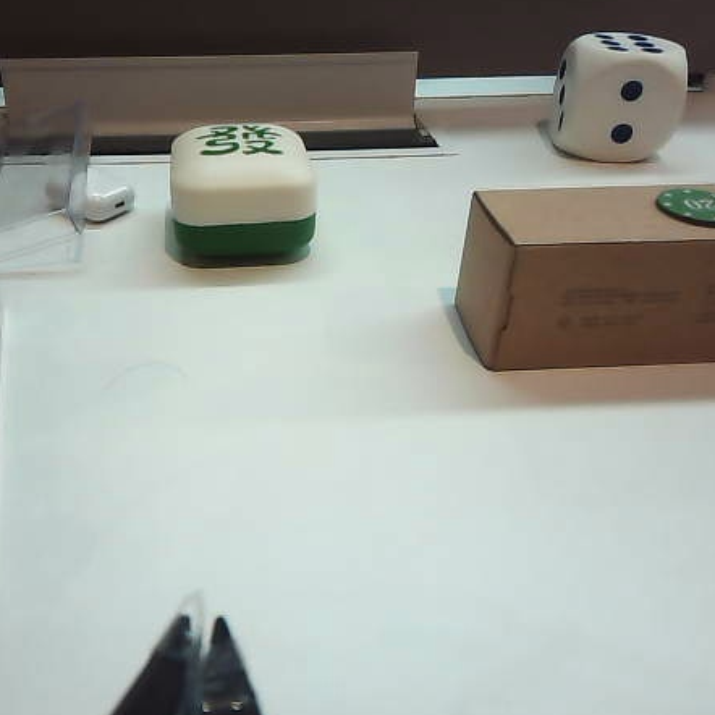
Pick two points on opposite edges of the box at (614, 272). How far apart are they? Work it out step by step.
Physical size ≈ 8.8 cm
Opposite edges: (612, 188), (617, 365)
Size in the image = sqrt((617 - 612)^2 + (365 - 188)^2) = 177 px
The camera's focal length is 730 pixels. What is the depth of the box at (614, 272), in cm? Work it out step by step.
Distance = focal length * physical size / size in the image = 730 * 8.8 / 177 = 36.3 cm
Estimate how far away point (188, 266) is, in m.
0.450
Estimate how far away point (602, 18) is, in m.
0.696
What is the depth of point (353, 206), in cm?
52.0
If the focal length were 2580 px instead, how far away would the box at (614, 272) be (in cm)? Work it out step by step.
Distance = focal length * physical size / size in the image = 2580 * 8.8 / 177 = 128.3 cm
